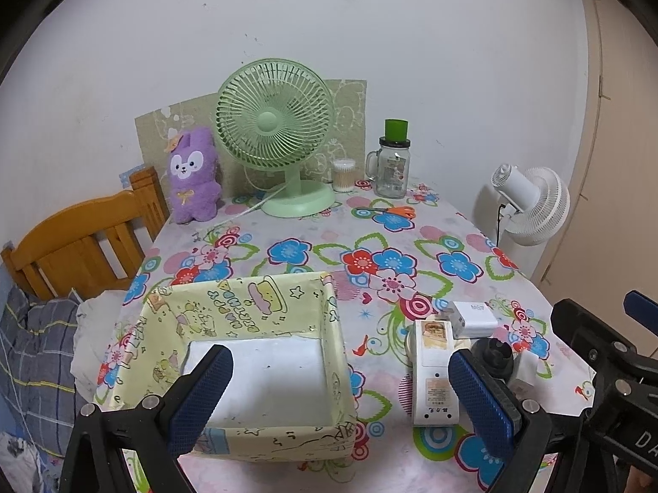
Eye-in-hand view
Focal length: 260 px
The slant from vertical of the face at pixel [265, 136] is 12°.
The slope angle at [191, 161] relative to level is 53°.
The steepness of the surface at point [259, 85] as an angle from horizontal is 78°.
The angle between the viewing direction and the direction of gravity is 55°.
